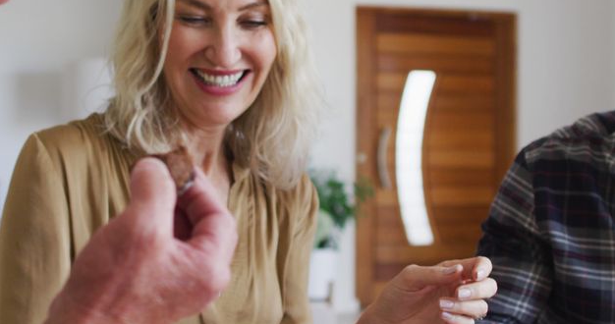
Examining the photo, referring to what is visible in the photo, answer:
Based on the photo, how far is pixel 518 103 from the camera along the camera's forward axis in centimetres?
768

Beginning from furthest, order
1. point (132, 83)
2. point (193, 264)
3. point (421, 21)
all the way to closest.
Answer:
point (421, 21) → point (132, 83) → point (193, 264)

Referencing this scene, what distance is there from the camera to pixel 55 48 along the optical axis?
7545mm

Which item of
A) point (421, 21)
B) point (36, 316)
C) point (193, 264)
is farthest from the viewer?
point (421, 21)

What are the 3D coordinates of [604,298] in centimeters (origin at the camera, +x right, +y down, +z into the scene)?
(54, 25, 180)

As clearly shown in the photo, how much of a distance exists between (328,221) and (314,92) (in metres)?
4.25

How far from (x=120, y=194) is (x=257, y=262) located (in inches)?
10.4

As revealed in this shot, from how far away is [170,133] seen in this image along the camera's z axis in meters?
1.70

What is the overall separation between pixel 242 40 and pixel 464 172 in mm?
6163

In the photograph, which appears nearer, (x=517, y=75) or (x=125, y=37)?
(x=125, y=37)

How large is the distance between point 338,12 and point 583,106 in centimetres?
217

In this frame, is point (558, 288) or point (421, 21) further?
point (421, 21)

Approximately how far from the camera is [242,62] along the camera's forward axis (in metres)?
1.67

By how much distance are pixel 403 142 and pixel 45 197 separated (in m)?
6.07

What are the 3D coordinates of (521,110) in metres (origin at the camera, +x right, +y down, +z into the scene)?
(1.66, -0.40, 7.68)

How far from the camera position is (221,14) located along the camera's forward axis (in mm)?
1643

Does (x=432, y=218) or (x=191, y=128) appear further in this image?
(x=432, y=218)

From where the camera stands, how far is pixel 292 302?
171 cm

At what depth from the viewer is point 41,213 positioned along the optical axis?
1485 mm

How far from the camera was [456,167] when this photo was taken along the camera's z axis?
7635mm

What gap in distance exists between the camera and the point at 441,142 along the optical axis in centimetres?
759

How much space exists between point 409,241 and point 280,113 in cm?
582

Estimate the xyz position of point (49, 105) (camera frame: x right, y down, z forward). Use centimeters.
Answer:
(-201, -44, 754)
